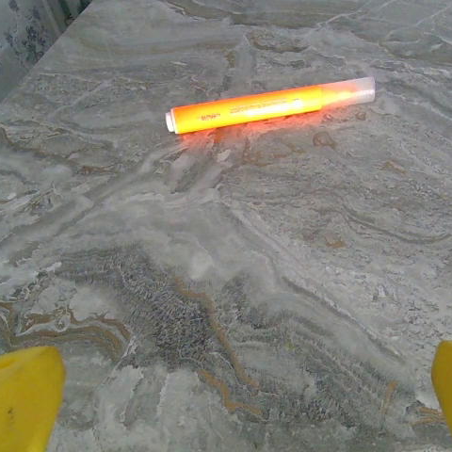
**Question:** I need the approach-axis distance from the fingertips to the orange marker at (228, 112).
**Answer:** About 167 millimetres, forward only.

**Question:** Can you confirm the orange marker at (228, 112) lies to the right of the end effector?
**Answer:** Nope.

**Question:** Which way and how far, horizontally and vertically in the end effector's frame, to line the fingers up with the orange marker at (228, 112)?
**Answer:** You'd move 10 millimetres left and 37 millimetres up.

